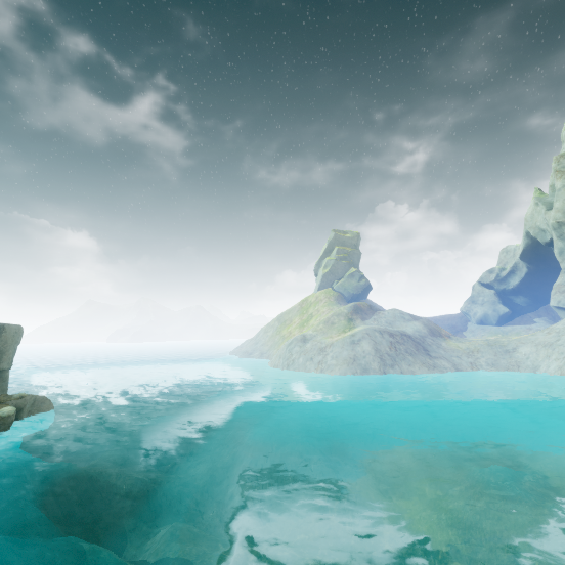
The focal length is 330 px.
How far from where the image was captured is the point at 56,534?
13.7 meters

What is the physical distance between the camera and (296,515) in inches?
833

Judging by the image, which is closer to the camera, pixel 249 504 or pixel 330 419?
pixel 249 504

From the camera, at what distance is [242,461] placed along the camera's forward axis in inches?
1024

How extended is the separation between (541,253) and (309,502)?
55.9m

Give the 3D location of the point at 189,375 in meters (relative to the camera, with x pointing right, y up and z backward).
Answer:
(-17.55, -17.35, -61.44)

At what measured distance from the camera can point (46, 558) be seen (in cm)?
1094

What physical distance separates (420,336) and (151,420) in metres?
31.3

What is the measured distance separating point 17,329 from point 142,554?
16.0 meters

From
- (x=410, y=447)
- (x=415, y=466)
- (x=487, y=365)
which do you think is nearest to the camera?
(x=415, y=466)

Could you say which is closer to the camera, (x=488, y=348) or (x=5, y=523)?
(x=5, y=523)

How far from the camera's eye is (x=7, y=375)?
803 inches

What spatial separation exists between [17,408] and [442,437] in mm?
26840

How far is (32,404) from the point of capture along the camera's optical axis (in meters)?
18.3

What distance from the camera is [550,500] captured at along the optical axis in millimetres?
18337

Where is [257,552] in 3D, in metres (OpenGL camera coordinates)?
(-1.31, -13.41, -16.92)

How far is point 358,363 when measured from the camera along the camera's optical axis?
33964 millimetres

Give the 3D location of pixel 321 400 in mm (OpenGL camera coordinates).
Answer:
(3345, -10318, -29426)

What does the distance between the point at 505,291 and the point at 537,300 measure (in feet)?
15.3

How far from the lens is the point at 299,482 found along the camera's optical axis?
75.0 feet

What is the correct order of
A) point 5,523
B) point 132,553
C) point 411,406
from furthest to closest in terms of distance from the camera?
point 411,406
point 132,553
point 5,523

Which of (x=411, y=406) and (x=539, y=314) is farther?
(x=539, y=314)

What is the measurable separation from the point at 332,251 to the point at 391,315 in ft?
93.3
